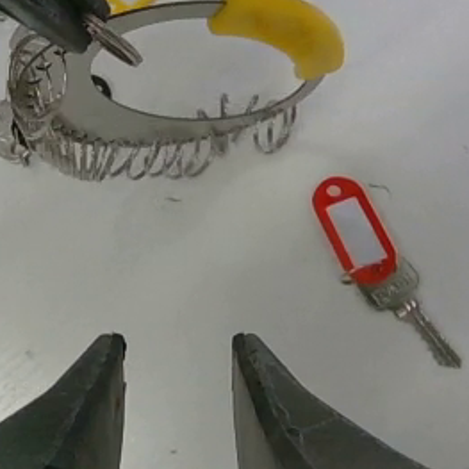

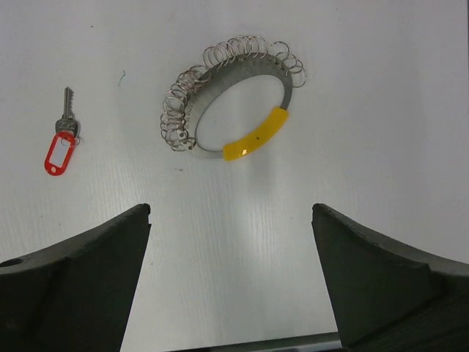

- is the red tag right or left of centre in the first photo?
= right
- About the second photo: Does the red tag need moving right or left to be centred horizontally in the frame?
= right
